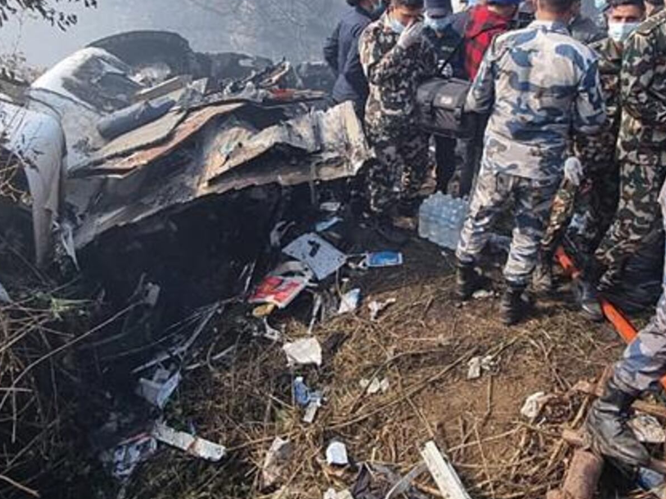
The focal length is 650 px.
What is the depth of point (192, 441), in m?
3.39
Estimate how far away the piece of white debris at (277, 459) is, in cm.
316.4
